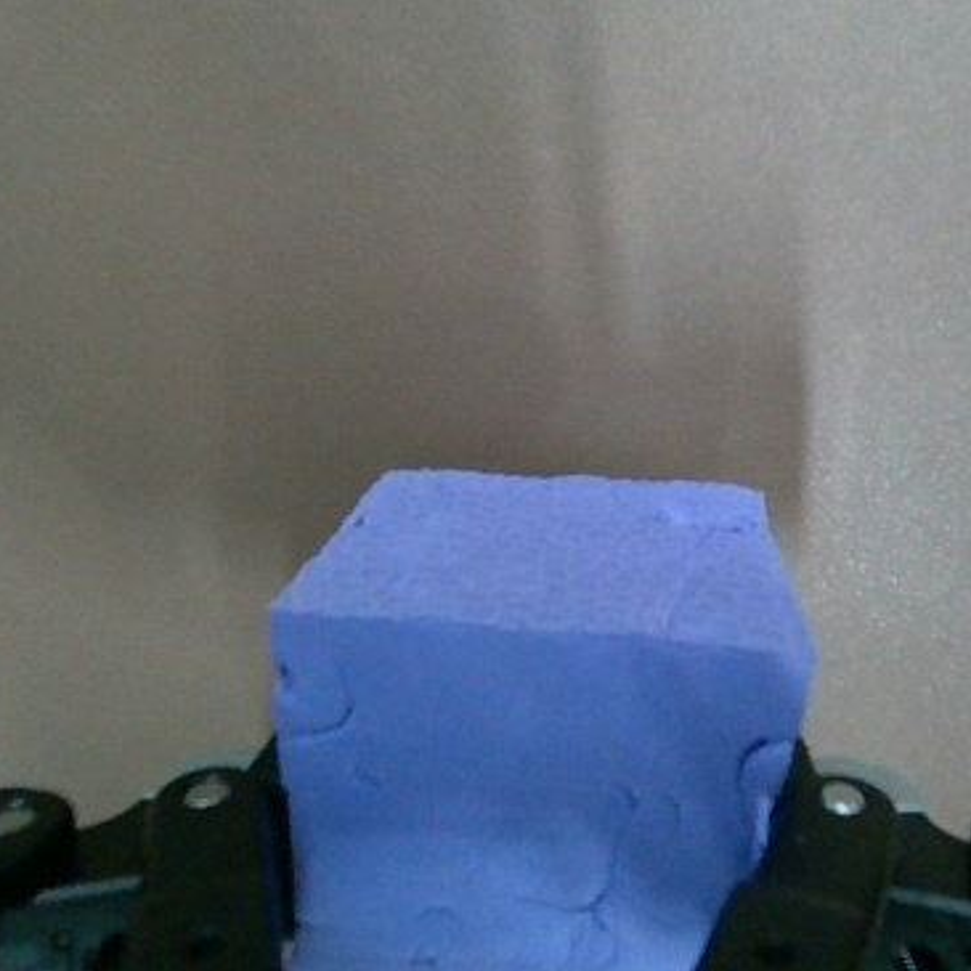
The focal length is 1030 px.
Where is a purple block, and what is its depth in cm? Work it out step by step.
Location: (542, 688)
Opposite edges: (277, 722), (799, 722)
Size in the image = 799 - 277 = 522 px
Real size ~ 5.6 cm
Distance = focal length * real size / size in the image = 1030 * 5.6 / 522 = 11.0 cm
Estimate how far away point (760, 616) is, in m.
0.11
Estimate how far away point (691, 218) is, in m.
0.17
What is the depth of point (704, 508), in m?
0.14
